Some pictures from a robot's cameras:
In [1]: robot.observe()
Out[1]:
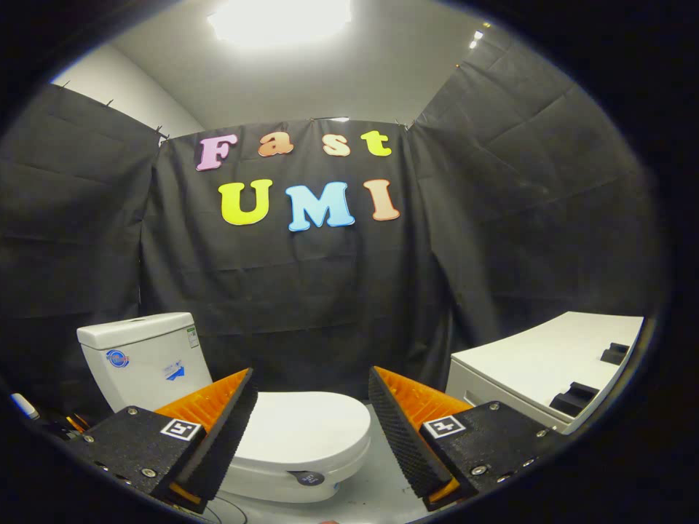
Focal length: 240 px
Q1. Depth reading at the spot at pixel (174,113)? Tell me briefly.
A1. Depth: 2.03 m.

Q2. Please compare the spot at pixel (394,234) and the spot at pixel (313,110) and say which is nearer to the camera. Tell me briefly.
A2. Should be the spot at pixel (394,234).

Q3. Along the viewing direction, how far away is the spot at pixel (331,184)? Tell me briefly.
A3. Close to 1.47 m.

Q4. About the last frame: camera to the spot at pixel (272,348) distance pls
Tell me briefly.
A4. Roughly 1.13 m.

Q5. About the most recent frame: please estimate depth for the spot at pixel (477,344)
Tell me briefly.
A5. Maybe 0.91 m.

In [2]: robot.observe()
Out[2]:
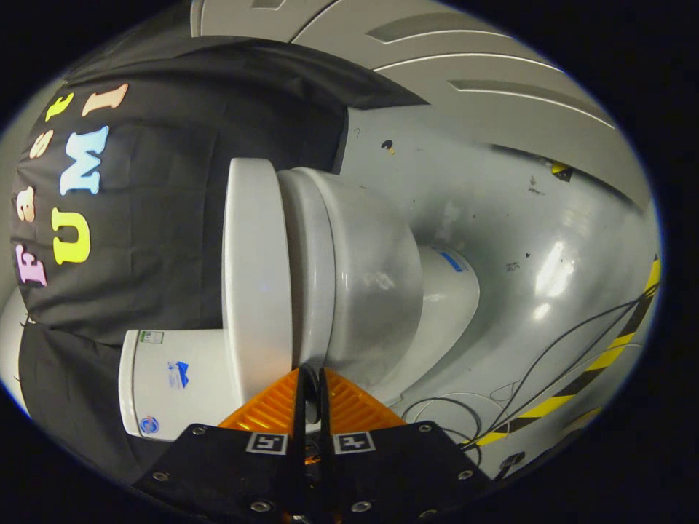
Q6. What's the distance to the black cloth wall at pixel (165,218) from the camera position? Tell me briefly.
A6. That's 0.79 m.

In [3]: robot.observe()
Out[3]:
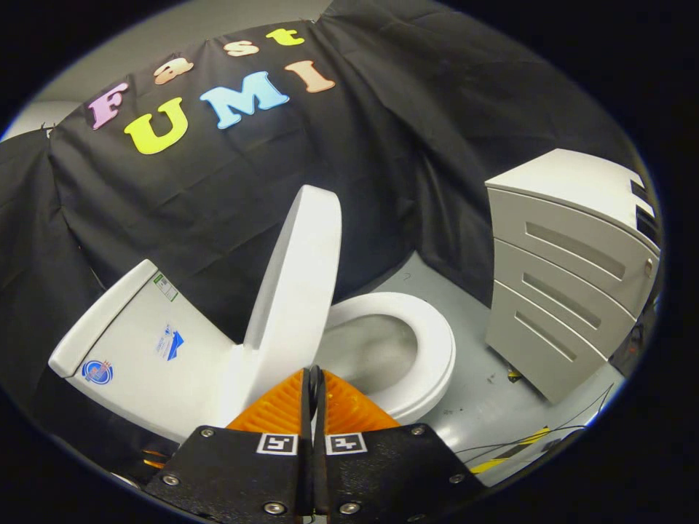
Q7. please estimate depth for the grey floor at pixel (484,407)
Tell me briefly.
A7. That's 0.50 m.

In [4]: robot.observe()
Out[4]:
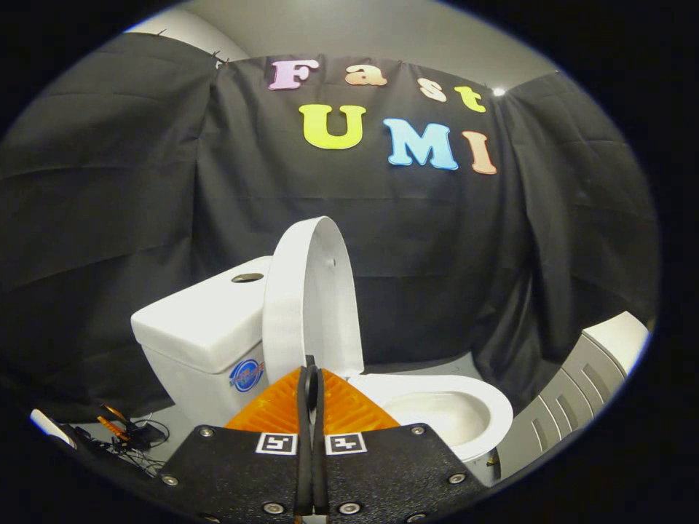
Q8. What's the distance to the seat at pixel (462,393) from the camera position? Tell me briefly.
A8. Maybe 0.42 m.

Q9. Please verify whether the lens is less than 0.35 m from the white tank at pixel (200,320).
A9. Yes.

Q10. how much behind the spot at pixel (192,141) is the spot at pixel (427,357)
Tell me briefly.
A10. Estimated 0.38 m.

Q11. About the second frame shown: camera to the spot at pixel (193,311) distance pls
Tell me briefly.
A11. 0.98 m from the camera.

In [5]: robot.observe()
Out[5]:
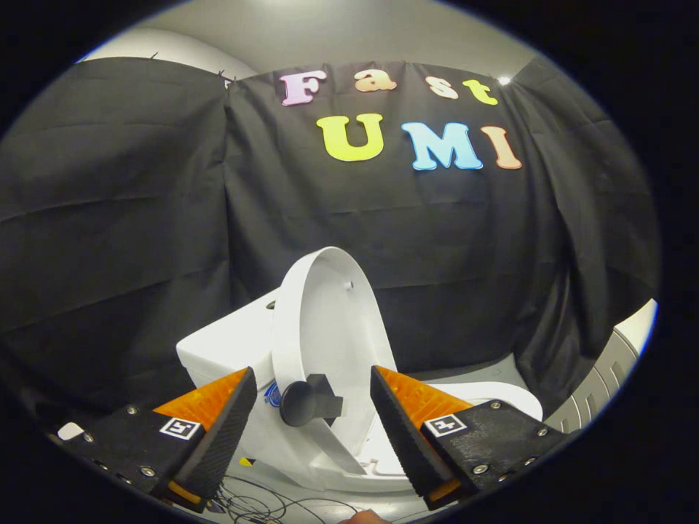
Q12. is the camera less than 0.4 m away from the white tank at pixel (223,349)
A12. Yes.

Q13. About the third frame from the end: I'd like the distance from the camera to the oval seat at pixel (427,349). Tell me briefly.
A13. It's about 0.35 m away.

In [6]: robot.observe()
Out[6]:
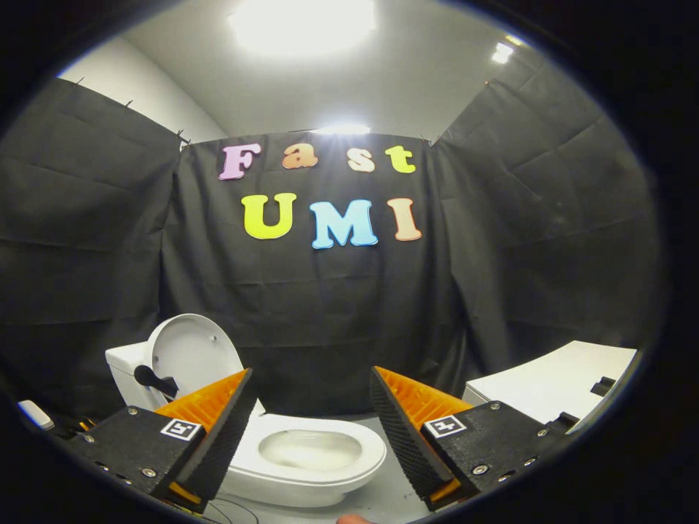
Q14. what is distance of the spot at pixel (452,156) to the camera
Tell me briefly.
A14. Looks like 1.41 m.

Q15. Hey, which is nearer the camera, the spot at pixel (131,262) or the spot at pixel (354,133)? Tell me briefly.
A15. That would be the spot at pixel (131,262).

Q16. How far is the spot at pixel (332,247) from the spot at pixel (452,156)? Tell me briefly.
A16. About 1.12 m.

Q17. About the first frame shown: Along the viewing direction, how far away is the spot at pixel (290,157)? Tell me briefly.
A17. 1.49 m.

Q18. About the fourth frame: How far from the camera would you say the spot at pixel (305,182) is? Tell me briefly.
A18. The spot at pixel (305,182) sits about 1.03 m away.

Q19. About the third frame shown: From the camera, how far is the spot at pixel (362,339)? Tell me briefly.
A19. 0.48 m, roughly.

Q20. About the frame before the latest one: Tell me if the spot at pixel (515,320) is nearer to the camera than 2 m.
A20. Yes.

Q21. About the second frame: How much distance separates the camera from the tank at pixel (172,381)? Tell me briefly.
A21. Somewhere near 0.34 m.

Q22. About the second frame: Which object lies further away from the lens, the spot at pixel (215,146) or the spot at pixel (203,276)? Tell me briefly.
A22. The spot at pixel (203,276).

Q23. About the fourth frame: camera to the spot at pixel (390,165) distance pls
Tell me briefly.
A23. It's about 1.09 m away.

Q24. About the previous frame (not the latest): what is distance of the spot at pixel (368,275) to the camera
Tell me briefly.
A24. 1.10 m or so.

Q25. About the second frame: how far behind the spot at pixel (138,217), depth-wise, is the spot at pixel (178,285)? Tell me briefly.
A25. Roughly 0.19 m.

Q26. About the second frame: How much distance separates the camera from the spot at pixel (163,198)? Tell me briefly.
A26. It's 0.75 m away.

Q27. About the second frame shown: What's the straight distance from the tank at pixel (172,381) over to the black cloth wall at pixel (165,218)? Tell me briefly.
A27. approx 0.81 m

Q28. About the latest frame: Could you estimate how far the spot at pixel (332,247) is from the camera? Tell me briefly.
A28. Looks like 1.38 m.

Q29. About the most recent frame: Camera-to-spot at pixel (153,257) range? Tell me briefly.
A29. Estimated at 1.02 m.

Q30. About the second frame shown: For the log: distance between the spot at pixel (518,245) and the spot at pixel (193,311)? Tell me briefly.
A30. I get 1.31 m.

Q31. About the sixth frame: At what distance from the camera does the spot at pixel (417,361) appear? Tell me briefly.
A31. It's about 1.28 m away.

